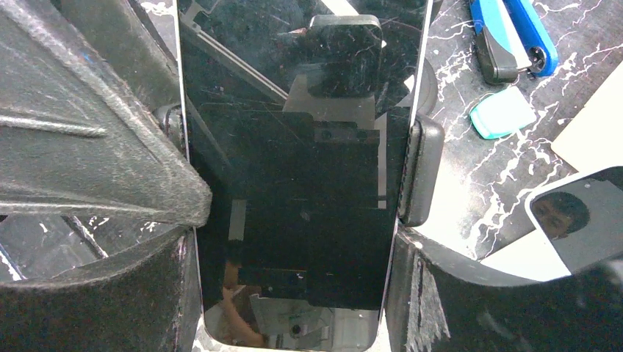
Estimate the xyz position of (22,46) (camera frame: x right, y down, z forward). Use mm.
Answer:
(-64, -29, 70)

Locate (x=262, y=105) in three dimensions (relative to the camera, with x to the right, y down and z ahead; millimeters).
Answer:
(-15, -22, 96)

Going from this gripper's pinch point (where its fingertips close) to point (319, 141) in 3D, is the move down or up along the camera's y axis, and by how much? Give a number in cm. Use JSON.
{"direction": "up", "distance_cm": 2.9}

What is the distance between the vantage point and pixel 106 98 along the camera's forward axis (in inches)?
3.07

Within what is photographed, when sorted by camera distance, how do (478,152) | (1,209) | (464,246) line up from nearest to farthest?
(1,209)
(464,246)
(478,152)

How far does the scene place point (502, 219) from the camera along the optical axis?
1.053 feet

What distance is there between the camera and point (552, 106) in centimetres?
35.0

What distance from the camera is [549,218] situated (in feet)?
0.815

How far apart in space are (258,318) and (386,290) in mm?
49

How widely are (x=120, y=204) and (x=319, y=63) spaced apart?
6.9cm

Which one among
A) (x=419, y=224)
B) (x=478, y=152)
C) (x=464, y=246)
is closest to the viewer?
(x=419, y=224)

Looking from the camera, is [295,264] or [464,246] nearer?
[295,264]

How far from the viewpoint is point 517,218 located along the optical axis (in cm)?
32.1

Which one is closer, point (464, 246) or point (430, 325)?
point (430, 325)

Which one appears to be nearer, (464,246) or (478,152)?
(464,246)

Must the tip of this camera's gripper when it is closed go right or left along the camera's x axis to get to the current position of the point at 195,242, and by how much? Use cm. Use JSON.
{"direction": "left", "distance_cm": 3.4}

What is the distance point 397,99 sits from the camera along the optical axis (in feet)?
0.309

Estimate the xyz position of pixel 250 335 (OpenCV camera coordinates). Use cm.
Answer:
(-2.4, 6.1, 12.3)

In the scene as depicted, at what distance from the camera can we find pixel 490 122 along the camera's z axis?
0.326m

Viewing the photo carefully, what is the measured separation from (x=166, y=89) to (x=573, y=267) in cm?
30.5

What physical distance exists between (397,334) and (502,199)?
27.7 cm

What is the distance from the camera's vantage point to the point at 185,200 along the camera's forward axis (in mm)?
92

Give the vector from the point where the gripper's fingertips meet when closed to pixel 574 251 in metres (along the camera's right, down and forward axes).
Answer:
(0.209, 0.038, 0.093)

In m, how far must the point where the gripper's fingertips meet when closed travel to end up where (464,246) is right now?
0.235

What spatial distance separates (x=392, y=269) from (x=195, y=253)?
0.233ft

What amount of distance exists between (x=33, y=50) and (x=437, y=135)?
4.08 inches

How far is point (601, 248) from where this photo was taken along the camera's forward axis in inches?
9.06
